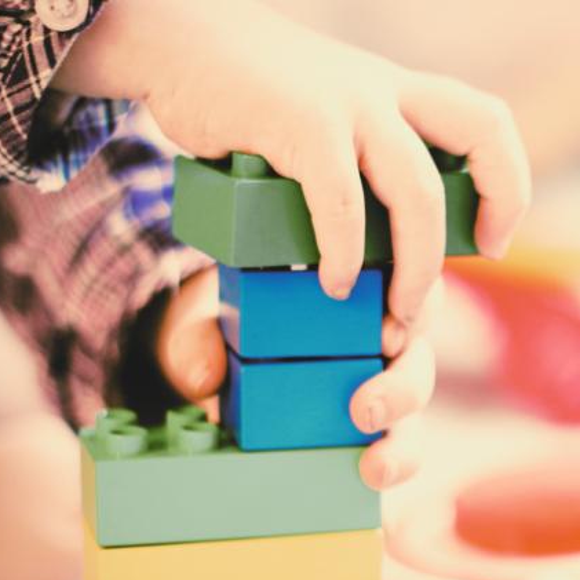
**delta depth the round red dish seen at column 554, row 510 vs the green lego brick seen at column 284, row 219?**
12.3 cm

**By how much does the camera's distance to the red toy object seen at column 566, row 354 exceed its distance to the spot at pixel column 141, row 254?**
18.0 cm

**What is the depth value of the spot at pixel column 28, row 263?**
61.8 cm

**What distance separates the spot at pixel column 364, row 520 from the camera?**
48.1 cm

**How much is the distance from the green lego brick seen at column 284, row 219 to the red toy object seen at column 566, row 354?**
30.3 cm

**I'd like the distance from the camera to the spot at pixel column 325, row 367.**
47.3 cm

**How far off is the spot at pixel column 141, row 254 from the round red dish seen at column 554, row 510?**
13.1 cm

